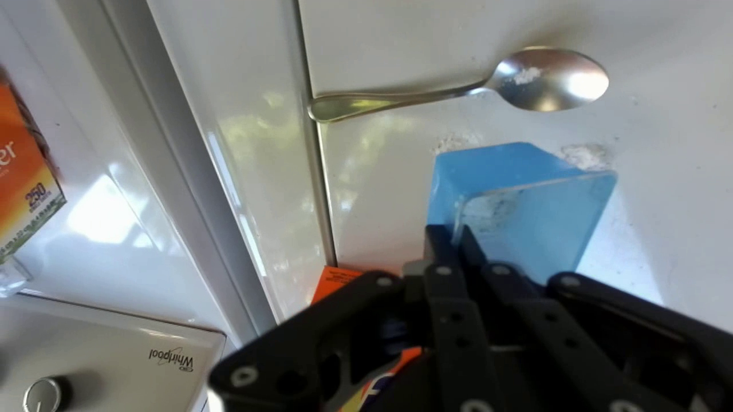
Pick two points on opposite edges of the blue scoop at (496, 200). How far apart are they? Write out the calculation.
True size ≈ 7.1 cm
Opposite edges: (432, 178), (592, 233)
Size in the image = √((592 − 432)² + (233 − 178)²) = 169 px
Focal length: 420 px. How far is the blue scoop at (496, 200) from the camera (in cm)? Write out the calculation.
Distance = focal length × true size ÷ size in the image = 420 × 7.1 ÷ 169 = 17.6 cm
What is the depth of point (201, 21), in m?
0.243
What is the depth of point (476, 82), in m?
0.232
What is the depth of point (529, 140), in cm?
24.8
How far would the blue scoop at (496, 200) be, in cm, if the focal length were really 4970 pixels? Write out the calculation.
Distance = focal length × true size ÷ size in the image = 4970 × 7.1 ÷ 169 = 208.8 cm
